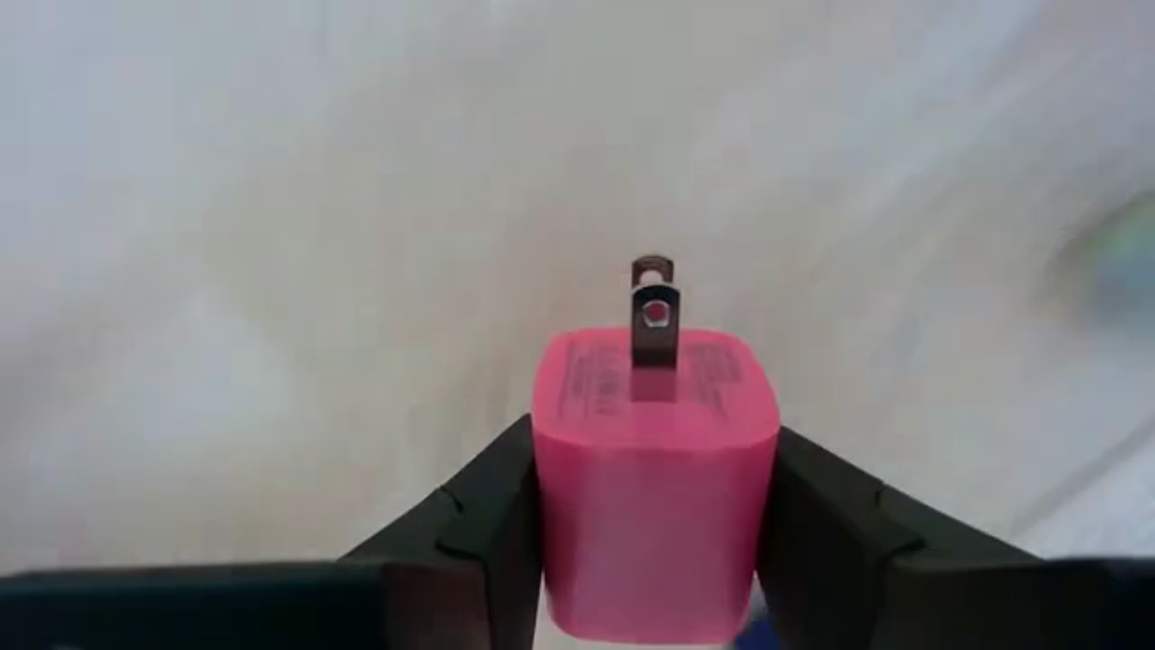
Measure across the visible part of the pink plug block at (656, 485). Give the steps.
Real size ≈ 3.1 cm
Endpoints: (540, 485), (767, 485)
Size in the image = 767 − 540 = 227 px
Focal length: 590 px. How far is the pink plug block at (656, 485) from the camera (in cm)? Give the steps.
Depth = focal length × real size / size in the image = 590 × 3.1 / 227 = 8.1 cm
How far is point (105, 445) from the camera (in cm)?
15.3
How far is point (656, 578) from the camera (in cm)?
8.2
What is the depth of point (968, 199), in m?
0.153
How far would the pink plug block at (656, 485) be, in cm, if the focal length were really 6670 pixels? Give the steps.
Depth = focal length × real size / size in the image = 6670 × 3.1 / 227 = 91.1 cm
